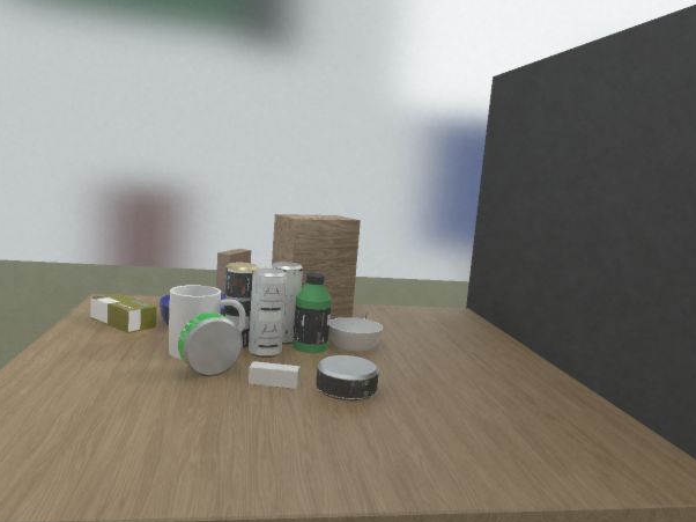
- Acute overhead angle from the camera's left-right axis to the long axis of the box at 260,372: 3 degrees
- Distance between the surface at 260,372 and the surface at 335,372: 105 mm
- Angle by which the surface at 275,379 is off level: 90 degrees
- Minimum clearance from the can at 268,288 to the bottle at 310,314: 27 mm
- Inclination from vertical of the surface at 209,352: 0 degrees
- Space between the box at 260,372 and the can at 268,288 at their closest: 83 mm
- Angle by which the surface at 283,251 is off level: 90 degrees
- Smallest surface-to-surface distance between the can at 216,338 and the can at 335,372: 113 mm
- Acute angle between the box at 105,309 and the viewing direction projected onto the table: 56 degrees
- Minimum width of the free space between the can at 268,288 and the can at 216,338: 50 mm
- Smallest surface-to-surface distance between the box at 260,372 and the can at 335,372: 24 mm
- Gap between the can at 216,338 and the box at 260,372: 25 mm
